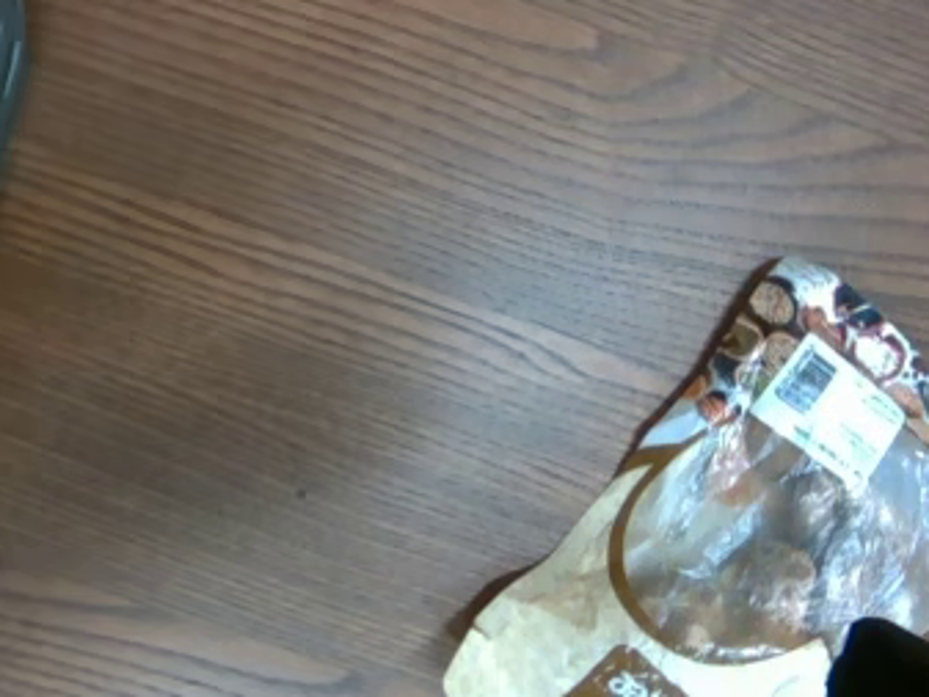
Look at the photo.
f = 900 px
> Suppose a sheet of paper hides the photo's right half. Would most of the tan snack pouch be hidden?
yes
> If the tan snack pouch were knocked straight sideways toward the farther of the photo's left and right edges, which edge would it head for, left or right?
left
